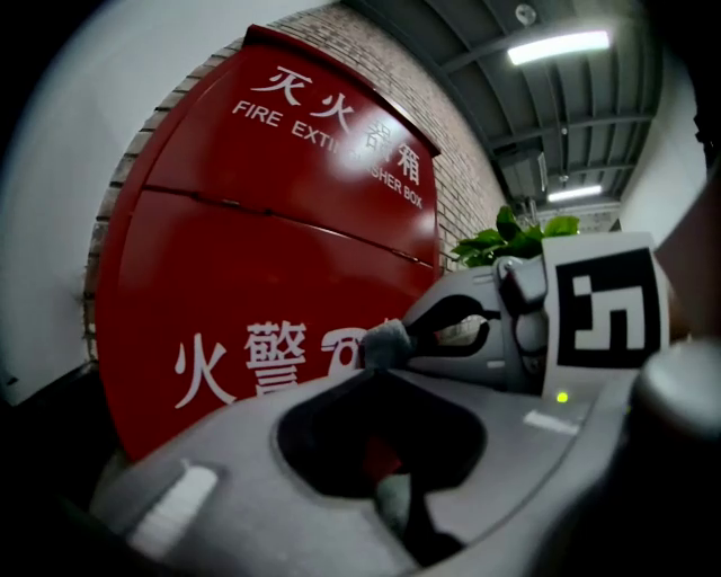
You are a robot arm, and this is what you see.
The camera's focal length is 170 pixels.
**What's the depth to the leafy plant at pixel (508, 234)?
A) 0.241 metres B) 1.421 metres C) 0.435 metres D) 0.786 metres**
C

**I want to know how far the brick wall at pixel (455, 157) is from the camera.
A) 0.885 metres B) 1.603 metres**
A

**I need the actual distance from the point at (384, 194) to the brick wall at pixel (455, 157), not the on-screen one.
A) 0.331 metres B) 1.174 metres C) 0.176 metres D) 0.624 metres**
B

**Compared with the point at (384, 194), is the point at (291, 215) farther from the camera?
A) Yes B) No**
B

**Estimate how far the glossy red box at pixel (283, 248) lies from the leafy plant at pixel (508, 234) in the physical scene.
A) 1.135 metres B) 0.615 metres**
B

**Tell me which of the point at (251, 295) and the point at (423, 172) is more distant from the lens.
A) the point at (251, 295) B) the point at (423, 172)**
B

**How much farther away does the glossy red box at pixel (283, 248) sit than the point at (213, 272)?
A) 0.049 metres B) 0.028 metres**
B

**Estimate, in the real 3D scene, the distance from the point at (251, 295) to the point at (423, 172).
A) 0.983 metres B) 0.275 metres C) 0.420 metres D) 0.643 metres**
B

